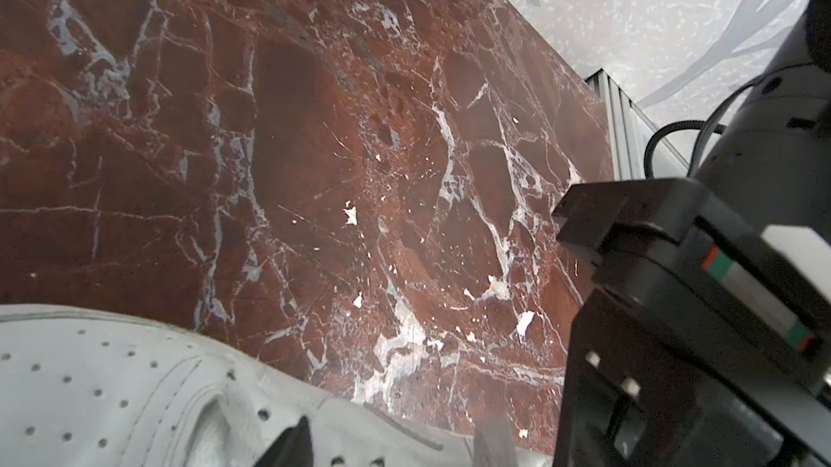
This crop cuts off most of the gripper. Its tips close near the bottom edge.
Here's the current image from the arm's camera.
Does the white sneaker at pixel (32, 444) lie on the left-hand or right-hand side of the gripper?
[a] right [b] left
b
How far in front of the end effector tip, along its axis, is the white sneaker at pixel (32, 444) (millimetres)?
12 mm
